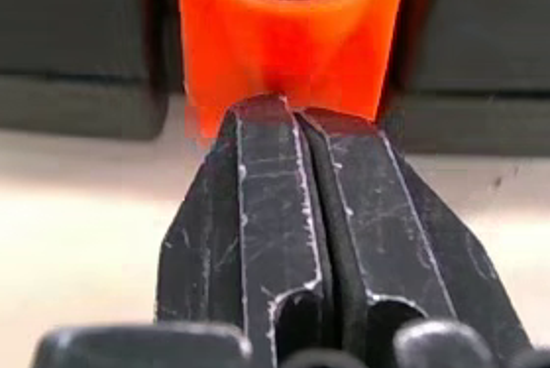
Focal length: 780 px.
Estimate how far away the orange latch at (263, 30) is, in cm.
9.4
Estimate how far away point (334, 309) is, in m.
0.062
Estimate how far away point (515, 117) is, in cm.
11.4
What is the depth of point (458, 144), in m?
0.125
